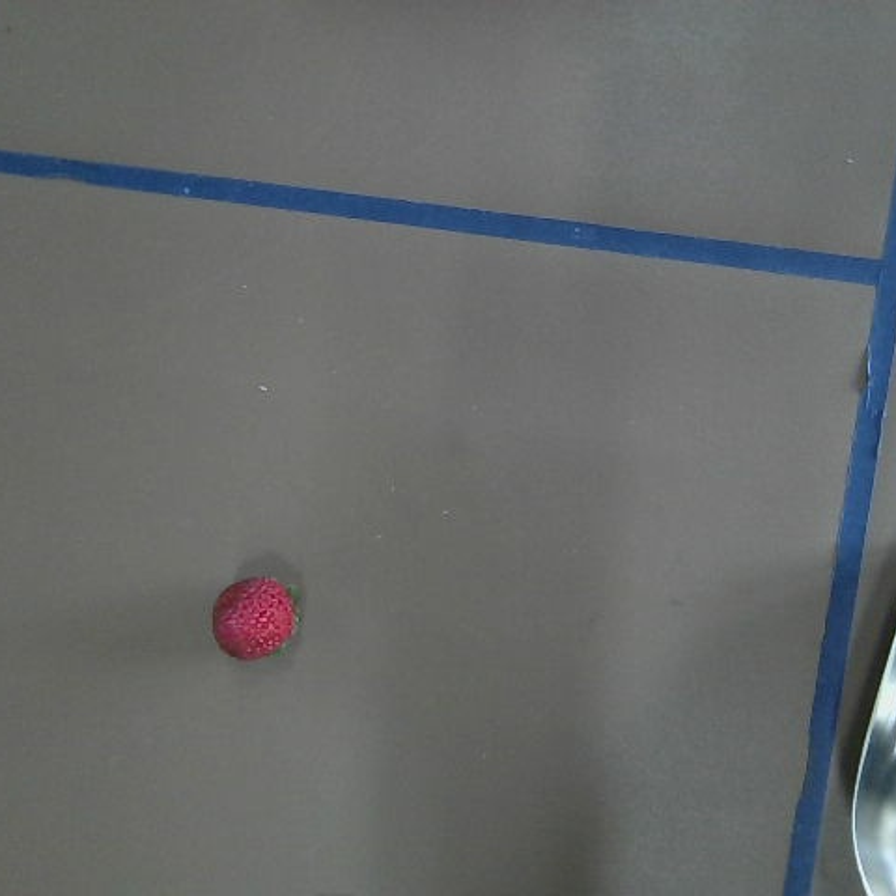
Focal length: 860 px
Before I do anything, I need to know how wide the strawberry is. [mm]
31 mm
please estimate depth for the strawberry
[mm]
327 mm
